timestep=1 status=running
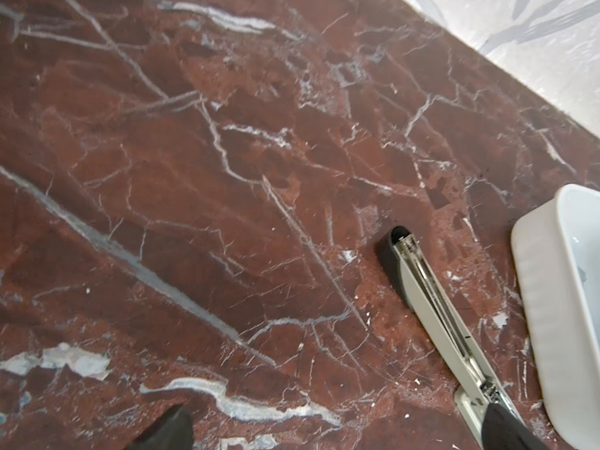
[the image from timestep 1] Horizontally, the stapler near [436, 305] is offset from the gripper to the right.
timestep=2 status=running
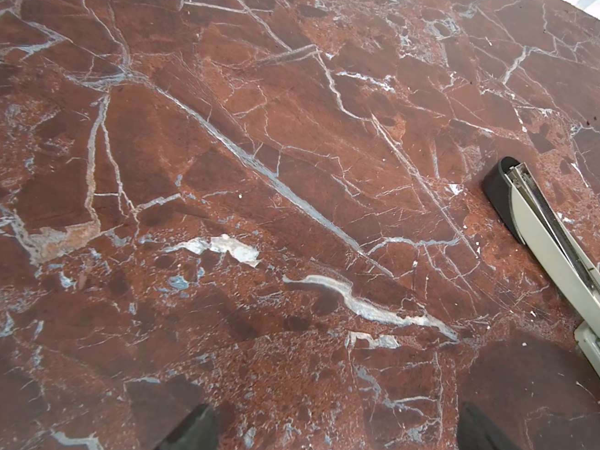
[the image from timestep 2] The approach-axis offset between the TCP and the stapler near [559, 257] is 0.143 meters.
